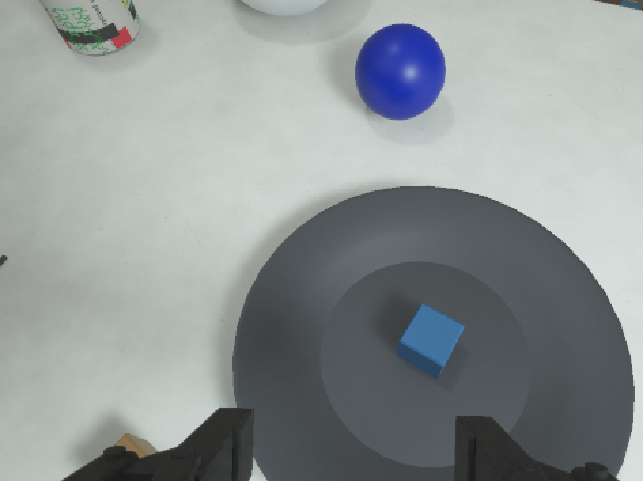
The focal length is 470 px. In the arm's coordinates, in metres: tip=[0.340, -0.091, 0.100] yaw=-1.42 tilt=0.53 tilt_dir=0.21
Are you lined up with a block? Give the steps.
Block: pixel (428, 340)
Spot straight below the gripper: (360, 474)
Offset right in the image ≈ 0.034 m
Offset up in the image ≈ 0.061 m
Image right, in the arm's axes = (cos(yaw), sin(yaw)) = (cos(-1.42), sin(-1.42)) = (0.150, -0.989)
Image up, in the arm's axes = (-sin(yaw), cos(yaw)) = (0.989, 0.150)
Move = offset right · image right + offset up · image up = 0.034 · (0.150, -0.989) + 0.061 · (0.989, 0.150) = (0.065, -0.024) m
New position = tip + move = (0.340, -0.091) + (0.065, -0.024) = (0.405, -0.115) m
Distance to move = √(0.065² + (-0.024)²) = 0.069 m
Lined up (within 0.02 m)? 0.069 ≥ 0.02, so no
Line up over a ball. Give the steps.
Ball: pixel (400, 71)
Spot straight below the gripper: (360, 474)
Offset right in the image ≈ 0.022 m
Offset up in the image ≈ 0.232 m
Image right, in the arm's axes = (cos(yaw), sin(yaw)) = (cos(-1.42), sin(-1.42)) = (0.150, -0.989)
Image up, in the arm's axes = (-sin(yaw), cos(yaw)) = (0.989, 0.150)
Move = offset right · image right + offset up · image up = 0.022 · (0.150, -0.989) + 0.232 · (0.989, 0.150) = (0.233, 0.013) m
New position = tip + move = (0.340, -0.091) + (0.233, 0.013) = (0.573, -0.078) m
Distance to move = √(0.233² + 0.013²) = 0.233 m
Lined up to begin with (within 0.02 m)? 0.233 ≥ 0.02, so no
